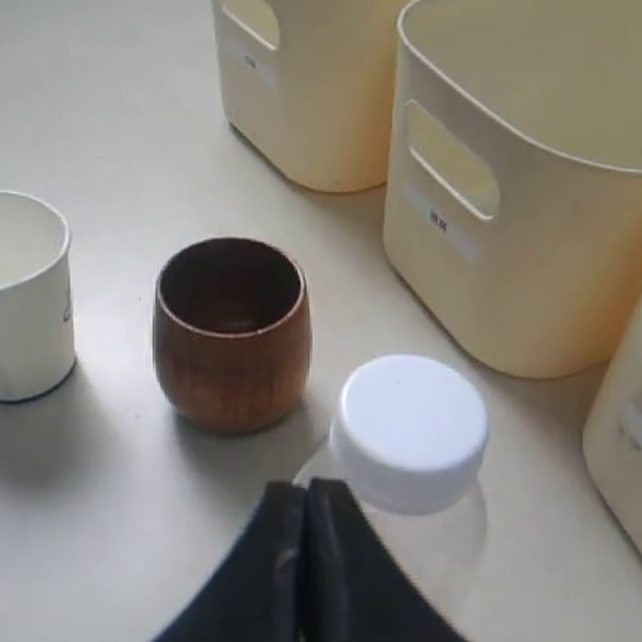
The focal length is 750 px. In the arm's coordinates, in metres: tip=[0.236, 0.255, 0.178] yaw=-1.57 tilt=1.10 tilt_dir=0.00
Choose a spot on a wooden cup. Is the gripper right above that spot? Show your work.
Wooden cup: at (231, 296)
Going straight down, the gripper lands: below the picture
Gap right in the picture ≈ -0.036 m
Gap up in the picture ≈ 0.206 m
Picture right, in the arm's axes = (cos(yaw), sin(yaw)) = (cos(-1.57), sin(-1.57)) = (0.001, -1.000)
Picture up, in the arm's axes = (-sin(yaw), cos(yaw)) = (1.000, 0.001)
Move = gap right × picture right + gap up × picture up = -0.036 × (0.001, -1.000) + 0.206 × (1.000, 0.001) = (0.206, 0.036) m
Goal = tip + move = (0.236, 0.255) + (0.206, 0.036) = (0.442, 0.291) m
Distance to move = √(0.206² + 0.036²) = 0.209 m
Lined up (within 0.02 m)? 0.209 ≥ 0.02, so no
